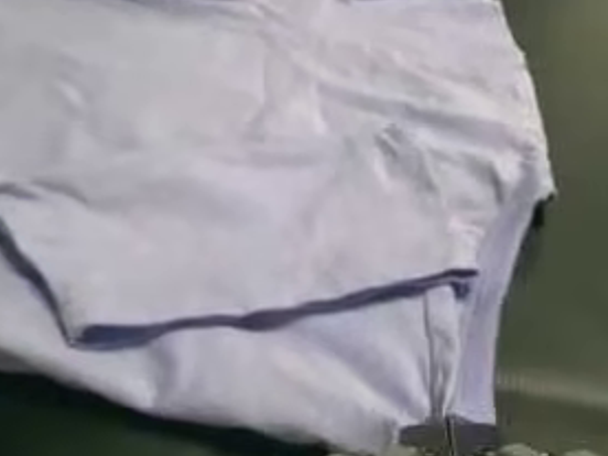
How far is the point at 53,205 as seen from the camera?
0.308 metres

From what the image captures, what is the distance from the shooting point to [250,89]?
35.5 centimetres

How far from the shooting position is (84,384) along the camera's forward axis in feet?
0.878

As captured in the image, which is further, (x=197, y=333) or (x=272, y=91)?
(x=272, y=91)

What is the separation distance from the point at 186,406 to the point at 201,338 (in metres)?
0.032

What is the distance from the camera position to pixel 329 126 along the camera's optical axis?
1.112 feet

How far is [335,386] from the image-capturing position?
0.259 m

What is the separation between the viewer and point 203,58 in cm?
37.6

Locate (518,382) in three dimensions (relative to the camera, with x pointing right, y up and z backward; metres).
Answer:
(0.078, -0.056, -0.255)

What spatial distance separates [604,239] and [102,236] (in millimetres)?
206

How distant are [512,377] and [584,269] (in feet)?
0.206

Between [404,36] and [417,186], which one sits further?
[404,36]

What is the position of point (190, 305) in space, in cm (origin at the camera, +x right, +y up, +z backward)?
(-4.2, -3.0, -28.6)

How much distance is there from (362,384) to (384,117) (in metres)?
0.136

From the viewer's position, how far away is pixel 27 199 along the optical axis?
311mm

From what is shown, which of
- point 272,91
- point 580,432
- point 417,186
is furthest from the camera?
point 272,91

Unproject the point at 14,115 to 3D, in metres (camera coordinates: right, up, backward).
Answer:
(-0.131, 0.051, -0.357)

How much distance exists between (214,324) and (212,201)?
0.051 m

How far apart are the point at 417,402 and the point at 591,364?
0.223 ft

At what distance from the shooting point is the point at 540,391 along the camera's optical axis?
0.826ft

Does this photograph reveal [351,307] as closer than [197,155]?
Yes

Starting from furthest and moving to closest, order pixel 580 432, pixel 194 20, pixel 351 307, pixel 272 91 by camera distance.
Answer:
pixel 194 20 → pixel 272 91 → pixel 351 307 → pixel 580 432

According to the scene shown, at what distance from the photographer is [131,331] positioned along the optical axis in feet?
0.943
